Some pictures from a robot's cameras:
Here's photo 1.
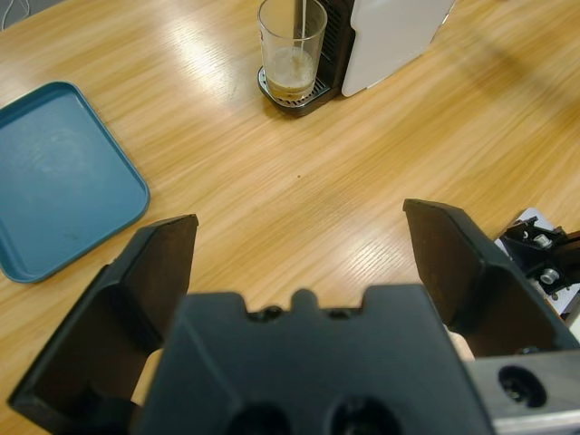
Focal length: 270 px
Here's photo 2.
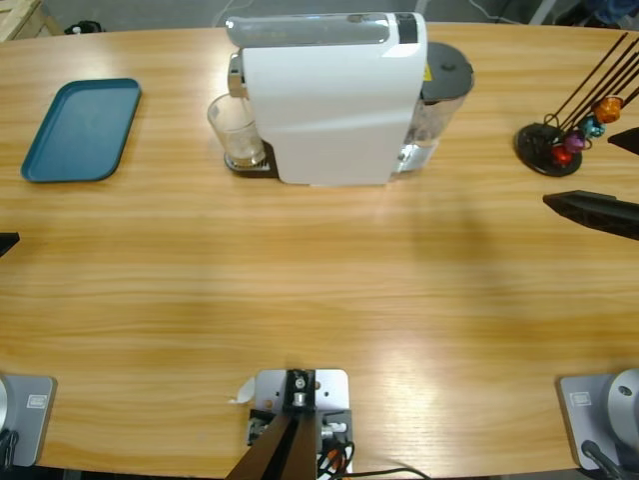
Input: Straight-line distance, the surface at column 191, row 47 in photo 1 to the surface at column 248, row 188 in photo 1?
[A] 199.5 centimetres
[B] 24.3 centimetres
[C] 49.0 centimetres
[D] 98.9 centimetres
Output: B
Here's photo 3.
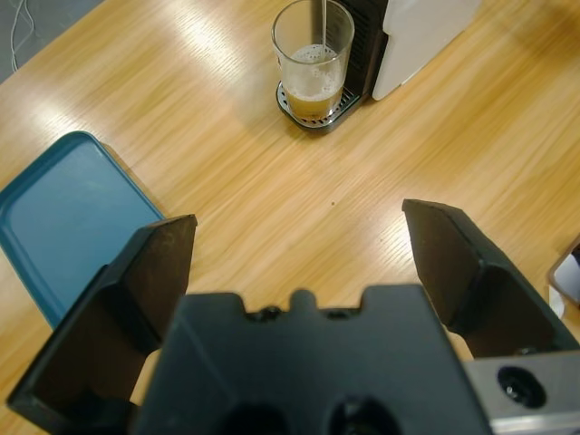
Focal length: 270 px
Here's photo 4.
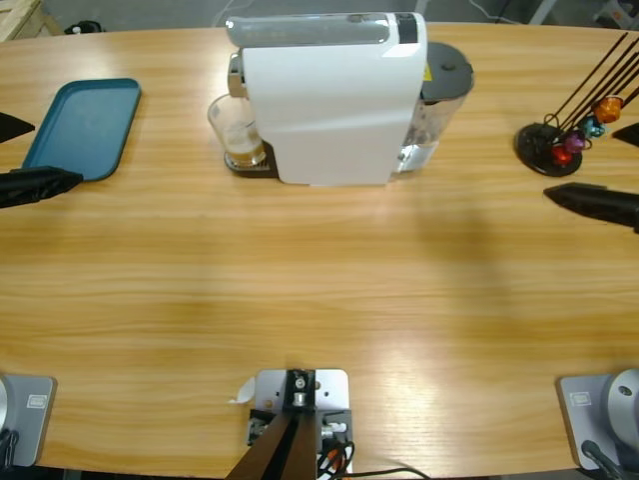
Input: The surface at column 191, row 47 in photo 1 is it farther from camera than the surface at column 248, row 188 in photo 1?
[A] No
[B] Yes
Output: B
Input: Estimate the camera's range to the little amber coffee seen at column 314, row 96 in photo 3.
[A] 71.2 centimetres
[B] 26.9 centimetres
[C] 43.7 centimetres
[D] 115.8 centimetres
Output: B
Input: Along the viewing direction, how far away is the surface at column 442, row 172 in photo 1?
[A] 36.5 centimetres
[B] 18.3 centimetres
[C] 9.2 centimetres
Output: A
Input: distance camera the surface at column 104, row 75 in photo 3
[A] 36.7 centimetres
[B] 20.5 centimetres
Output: A
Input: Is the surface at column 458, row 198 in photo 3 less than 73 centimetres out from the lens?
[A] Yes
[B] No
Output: A
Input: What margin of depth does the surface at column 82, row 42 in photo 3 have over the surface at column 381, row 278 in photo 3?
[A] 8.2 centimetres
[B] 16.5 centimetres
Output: A
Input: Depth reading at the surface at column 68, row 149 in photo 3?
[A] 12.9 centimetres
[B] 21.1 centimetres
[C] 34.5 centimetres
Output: C
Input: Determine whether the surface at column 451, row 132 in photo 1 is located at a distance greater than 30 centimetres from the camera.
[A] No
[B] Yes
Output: B
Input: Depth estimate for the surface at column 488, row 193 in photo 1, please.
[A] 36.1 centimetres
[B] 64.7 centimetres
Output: A
